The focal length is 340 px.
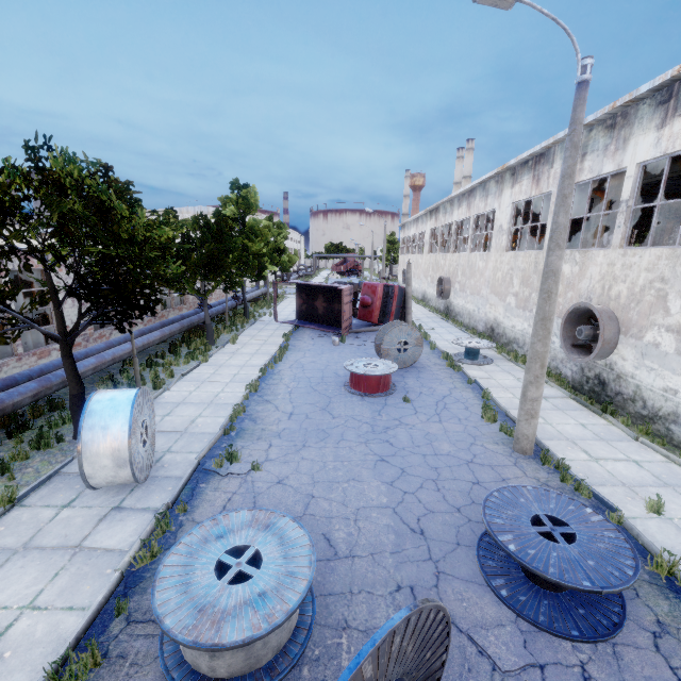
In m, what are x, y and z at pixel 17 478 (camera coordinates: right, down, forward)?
(-7.22, 3.08, 7.62)

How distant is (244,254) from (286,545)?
16544mm

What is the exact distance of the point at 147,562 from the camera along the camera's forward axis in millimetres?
5527

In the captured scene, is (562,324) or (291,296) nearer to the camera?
(562,324)

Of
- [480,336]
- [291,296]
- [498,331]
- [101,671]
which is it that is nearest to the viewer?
[101,671]

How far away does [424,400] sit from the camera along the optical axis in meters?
12.2

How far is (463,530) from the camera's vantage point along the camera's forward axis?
6.41 meters

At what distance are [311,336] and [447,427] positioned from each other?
12.6m

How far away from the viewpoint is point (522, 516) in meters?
5.59

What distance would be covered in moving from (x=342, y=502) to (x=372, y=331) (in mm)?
16840

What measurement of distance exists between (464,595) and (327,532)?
2.43 m

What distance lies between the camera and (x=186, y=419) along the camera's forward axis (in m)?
10.4

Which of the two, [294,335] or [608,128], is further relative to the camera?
[294,335]

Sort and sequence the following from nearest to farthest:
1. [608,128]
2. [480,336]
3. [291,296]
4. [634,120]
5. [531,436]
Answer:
[531,436], [634,120], [608,128], [480,336], [291,296]

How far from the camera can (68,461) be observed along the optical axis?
8.08 m

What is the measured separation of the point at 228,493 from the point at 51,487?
3822 millimetres

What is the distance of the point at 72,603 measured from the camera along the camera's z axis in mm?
4930

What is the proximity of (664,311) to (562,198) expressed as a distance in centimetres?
547

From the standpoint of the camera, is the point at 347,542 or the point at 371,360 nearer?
the point at 347,542

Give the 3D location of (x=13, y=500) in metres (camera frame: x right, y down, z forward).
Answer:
(-6.42, 3.14, 6.68)

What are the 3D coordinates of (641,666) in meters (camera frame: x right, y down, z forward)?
(3.80, 4.12, 4.30)

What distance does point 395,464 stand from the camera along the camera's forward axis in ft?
27.6

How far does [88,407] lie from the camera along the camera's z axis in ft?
22.2
